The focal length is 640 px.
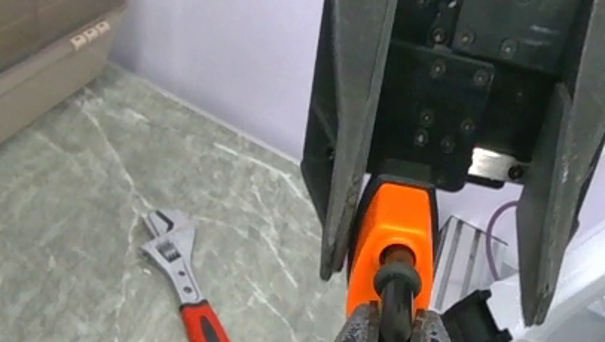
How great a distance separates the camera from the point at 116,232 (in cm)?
70.5

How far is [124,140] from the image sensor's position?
31.69 inches

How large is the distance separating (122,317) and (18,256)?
0.11m

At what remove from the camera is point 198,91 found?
92.7cm

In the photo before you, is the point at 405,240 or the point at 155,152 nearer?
the point at 405,240

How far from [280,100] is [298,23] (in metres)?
0.11

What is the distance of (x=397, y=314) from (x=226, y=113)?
81.9 cm

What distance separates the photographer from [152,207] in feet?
2.44

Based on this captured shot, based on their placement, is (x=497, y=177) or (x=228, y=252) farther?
(x=228, y=252)

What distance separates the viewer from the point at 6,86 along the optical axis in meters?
0.66

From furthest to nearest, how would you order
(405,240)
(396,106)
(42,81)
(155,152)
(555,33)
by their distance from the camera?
(155,152) → (42,81) → (396,106) → (555,33) → (405,240)

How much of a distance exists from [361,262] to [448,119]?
0.09 metres

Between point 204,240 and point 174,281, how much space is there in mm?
76

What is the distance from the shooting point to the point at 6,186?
706mm

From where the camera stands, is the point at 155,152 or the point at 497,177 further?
the point at 155,152

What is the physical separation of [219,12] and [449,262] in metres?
0.43

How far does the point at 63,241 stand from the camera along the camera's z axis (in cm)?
67.7

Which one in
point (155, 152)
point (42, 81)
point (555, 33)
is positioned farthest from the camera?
point (155, 152)

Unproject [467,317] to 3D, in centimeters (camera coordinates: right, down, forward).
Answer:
(15.6, 13.8, 58.4)

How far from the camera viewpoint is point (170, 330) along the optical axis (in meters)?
0.64

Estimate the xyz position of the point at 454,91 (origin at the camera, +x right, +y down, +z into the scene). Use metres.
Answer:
(0.053, -0.028, 0.221)

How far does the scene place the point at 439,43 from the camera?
0.22 m

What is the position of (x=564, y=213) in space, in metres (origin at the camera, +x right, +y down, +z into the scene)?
(0.072, 0.011, 0.167)
